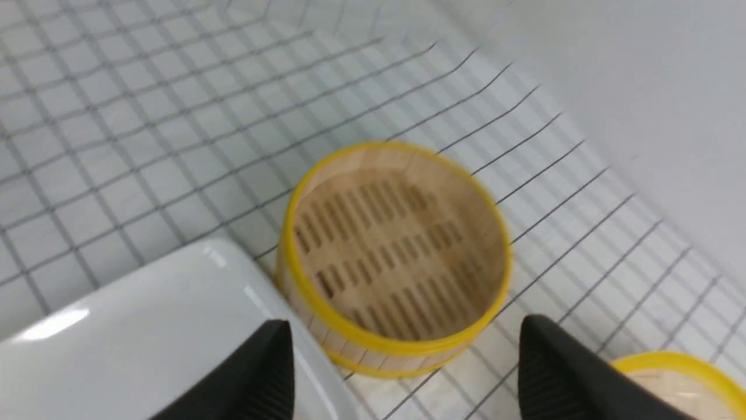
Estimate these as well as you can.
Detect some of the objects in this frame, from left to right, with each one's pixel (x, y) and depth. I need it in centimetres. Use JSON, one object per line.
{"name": "yellow round bamboo steamer", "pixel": [394, 258], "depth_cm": 52.1}
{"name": "yellow round bamboo steamer", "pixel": [690, 384], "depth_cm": 47.6}

